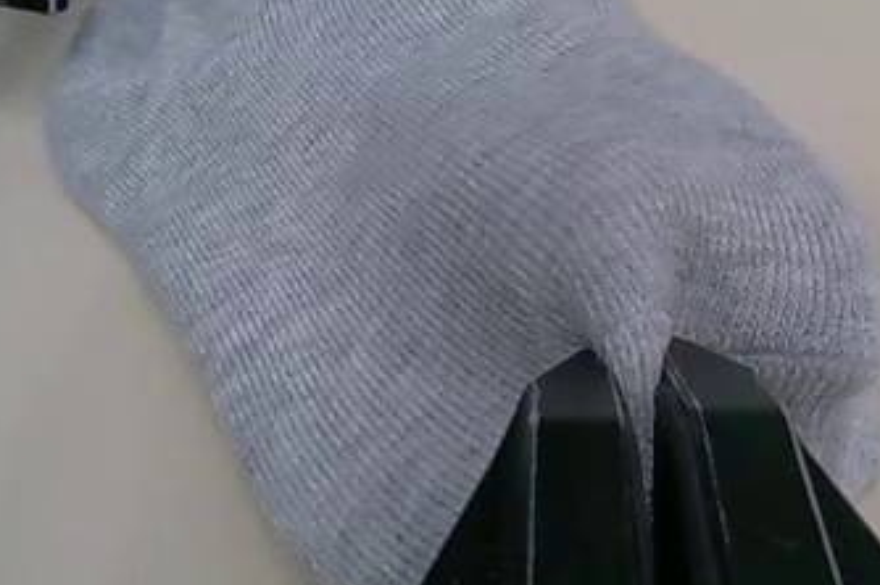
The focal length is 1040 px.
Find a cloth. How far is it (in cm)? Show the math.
Position in the image: (367, 114)
Edges: (200, 370), (700, 61)
Size in the image = sqrt((700 - 200)**2 + (370 - 61)**2) = 588 px
True size ~ 8.0 cm
Depth = focal length * true size / size in the image = 1040 * 8.0 / 588 = 14.1 cm
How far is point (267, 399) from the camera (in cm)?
13.0
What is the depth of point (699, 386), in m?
0.082
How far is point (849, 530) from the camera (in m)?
0.068
